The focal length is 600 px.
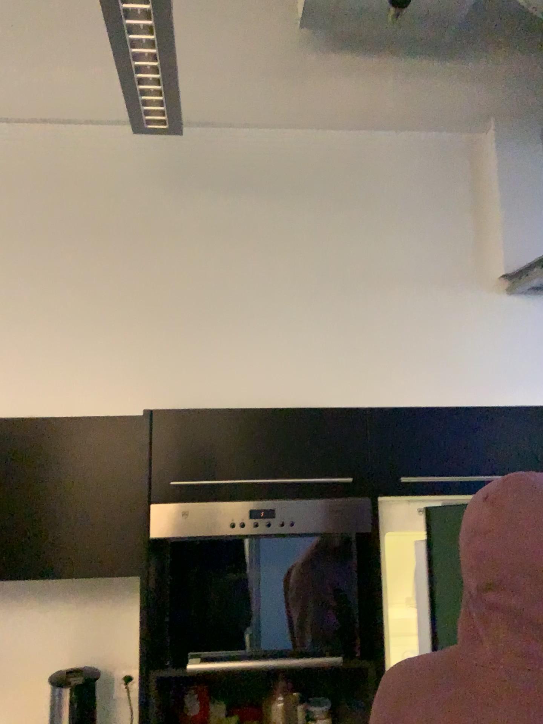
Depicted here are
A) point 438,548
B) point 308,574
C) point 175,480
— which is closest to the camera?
point 438,548

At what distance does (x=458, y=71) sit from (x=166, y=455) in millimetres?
1917

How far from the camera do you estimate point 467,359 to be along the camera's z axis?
87.8 inches

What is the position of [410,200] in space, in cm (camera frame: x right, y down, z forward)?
(53, -59, 231)

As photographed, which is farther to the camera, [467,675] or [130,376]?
[130,376]

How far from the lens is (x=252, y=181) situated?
2268 mm

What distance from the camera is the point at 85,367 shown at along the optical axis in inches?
82.5

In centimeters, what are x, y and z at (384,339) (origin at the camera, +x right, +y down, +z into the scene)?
(42, -5, 221)

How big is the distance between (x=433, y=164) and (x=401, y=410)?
3.80ft

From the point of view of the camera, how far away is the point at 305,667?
1.85 meters

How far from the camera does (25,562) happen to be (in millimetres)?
1676

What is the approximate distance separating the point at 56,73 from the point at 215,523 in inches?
69.5

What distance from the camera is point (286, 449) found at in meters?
1.52

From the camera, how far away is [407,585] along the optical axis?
135 cm

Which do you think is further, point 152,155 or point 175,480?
point 152,155

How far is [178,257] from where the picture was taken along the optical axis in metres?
2.19

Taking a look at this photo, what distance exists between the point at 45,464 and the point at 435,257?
1.54 metres

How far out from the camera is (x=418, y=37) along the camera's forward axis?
7.23 ft

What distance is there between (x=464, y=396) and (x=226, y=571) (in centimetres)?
166

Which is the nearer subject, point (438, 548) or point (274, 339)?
point (438, 548)

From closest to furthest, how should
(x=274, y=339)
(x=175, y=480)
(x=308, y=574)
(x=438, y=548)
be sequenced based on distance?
1. (x=438, y=548)
2. (x=175, y=480)
3. (x=308, y=574)
4. (x=274, y=339)

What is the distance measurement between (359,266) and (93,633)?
61.6 inches

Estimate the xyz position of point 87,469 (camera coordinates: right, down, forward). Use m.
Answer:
(-0.52, 0.33, 1.71)
